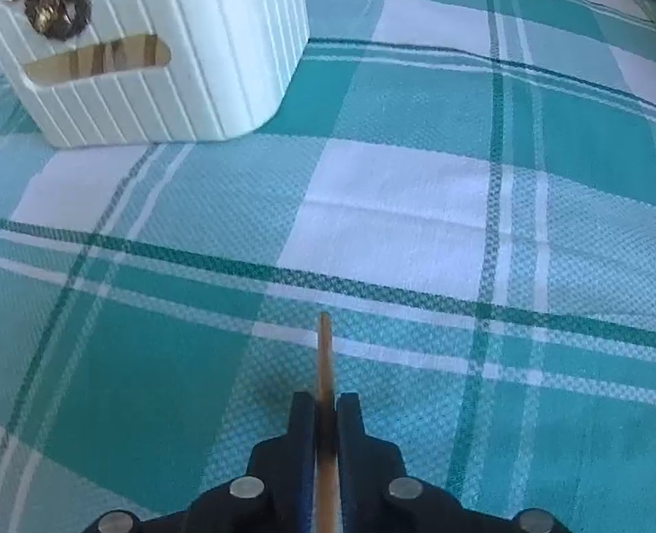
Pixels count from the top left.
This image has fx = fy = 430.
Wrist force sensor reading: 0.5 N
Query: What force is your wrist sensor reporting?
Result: 0.5 N
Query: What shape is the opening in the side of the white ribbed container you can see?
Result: A long slot with rounded ends
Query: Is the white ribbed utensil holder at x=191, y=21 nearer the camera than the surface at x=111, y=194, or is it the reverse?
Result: The white ribbed utensil holder at x=191, y=21.
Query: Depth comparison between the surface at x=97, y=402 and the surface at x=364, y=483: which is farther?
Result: The surface at x=97, y=402.
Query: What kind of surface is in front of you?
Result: It is a cloth with a teal, green and white plaid pattern.
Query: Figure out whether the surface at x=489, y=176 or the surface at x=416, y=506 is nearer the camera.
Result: The surface at x=416, y=506.
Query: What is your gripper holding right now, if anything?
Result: My gripper is holding a thin, light brown stick that looks wooden.
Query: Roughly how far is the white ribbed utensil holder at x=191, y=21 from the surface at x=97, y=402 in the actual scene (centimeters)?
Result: About 15.4 cm.
